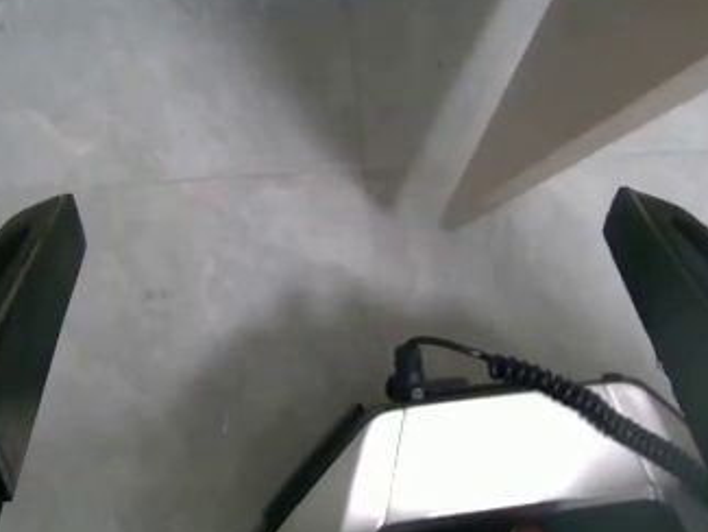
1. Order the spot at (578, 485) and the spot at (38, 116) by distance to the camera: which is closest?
spot at (578, 485)
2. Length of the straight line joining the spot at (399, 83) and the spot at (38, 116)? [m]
0.428
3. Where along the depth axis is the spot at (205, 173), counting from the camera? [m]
0.808
